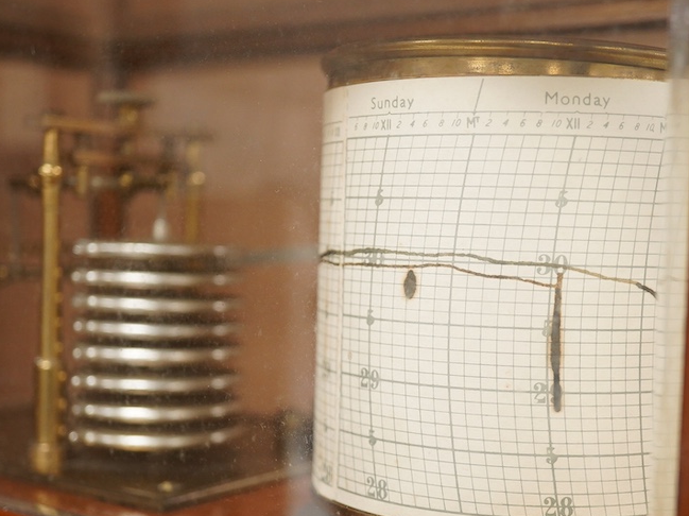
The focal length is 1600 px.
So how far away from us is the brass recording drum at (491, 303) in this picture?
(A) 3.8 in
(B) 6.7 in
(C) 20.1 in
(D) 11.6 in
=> D
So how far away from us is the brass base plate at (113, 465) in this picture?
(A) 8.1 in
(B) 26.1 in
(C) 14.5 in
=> C
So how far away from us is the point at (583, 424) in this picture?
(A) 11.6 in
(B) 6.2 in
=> A
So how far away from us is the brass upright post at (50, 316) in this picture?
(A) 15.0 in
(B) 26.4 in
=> A
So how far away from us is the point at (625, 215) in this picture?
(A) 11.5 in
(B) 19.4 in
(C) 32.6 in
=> A
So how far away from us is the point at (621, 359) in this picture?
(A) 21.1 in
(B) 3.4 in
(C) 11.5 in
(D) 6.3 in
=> C
